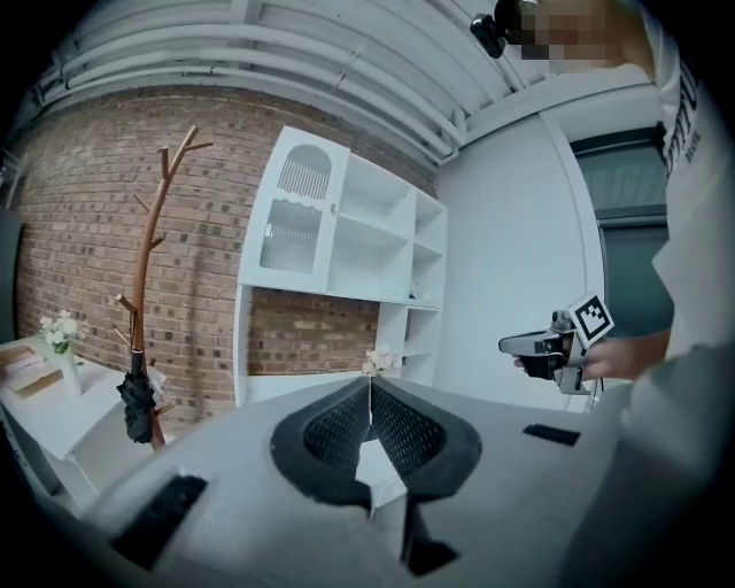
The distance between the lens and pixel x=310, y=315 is 35.2 inches.
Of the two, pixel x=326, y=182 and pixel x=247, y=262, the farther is pixel x=326, y=182.
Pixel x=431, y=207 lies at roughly 38.6 inches from the camera.
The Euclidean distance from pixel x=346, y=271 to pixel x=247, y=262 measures 20.1 inches.
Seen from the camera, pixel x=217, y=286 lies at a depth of 25.9 inches.
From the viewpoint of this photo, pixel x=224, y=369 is 26.2 inches away.
